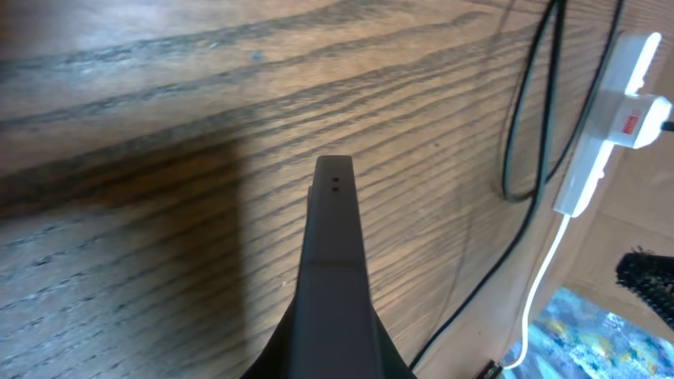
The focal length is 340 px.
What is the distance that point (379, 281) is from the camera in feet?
0.644

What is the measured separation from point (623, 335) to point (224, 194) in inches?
39.35

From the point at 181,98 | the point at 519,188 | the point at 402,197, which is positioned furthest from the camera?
the point at 519,188

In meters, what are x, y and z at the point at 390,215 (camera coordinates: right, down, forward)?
(0.027, 0.013, 0.176)

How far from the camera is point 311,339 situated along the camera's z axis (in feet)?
0.206

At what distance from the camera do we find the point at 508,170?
0.808ft

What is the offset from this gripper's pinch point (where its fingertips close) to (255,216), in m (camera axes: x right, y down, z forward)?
(-0.027, -0.025, 0.023)

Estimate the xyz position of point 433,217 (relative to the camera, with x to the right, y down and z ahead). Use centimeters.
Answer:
(5.9, 1.7, 21.1)

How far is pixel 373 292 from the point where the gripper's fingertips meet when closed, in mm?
105

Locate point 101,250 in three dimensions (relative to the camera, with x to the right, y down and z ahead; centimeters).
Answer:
(-6.2, 1.6, 8.9)

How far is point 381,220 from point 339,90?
75mm

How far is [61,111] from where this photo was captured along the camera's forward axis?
0.239 feet

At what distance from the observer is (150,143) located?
0.087 m

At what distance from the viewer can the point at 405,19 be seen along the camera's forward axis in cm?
13.1

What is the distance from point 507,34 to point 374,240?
0.135 m

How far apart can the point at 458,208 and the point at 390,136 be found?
0.107 m

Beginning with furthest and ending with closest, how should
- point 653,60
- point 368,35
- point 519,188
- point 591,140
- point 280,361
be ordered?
point 653,60, point 591,140, point 519,188, point 368,35, point 280,361

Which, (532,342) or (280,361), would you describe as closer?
(280,361)

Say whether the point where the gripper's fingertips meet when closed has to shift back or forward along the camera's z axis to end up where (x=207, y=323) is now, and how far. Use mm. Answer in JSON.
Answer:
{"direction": "forward", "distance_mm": 27}

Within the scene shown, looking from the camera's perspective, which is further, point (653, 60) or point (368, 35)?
point (653, 60)

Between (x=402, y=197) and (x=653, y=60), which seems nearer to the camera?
(x=402, y=197)

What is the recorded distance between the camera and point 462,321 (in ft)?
1.133

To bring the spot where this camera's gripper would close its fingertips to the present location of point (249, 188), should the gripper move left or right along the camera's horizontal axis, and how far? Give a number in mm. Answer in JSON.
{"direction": "left", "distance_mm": 28}

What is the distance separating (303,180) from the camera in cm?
12.7

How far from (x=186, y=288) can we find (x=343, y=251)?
6.0 cm

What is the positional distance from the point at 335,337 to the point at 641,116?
406 mm

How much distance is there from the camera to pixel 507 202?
0.974ft
